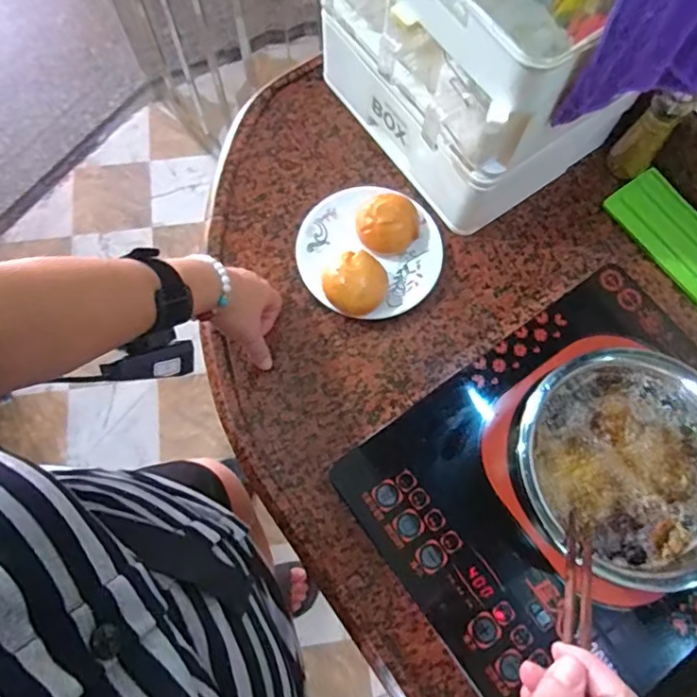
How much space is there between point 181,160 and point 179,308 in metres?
1.24

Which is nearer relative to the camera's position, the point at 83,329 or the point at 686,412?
the point at 83,329

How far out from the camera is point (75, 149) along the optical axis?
5.054ft

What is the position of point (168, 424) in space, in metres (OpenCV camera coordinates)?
(-0.421, 0.178, 1.329)

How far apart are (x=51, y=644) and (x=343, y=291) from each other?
0.42 meters

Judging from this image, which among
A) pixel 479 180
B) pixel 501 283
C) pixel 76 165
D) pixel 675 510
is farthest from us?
pixel 76 165

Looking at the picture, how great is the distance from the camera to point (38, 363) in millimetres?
351

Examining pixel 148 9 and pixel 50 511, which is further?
pixel 148 9

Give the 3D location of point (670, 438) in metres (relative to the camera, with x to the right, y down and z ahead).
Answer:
(0.290, 0.081, 0.511)

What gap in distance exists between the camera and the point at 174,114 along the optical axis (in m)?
1.56

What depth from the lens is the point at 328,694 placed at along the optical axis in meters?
1.21

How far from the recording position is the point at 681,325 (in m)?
0.62

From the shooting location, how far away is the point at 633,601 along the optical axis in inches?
20.14

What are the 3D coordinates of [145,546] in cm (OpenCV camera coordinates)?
(-11.6, 11.3, 32.4)

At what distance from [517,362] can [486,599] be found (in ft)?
0.75

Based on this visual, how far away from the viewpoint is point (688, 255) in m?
0.65

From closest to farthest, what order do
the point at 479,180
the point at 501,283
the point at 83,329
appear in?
1. the point at 83,329
2. the point at 479,180
3. the point at 501,283

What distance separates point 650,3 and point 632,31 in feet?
0.07

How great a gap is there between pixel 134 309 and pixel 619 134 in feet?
1.90

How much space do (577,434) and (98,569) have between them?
16.33 inches

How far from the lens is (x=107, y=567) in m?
0.23

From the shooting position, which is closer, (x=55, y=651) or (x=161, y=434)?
(x=55, y=651)

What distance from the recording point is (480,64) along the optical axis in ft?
1.54
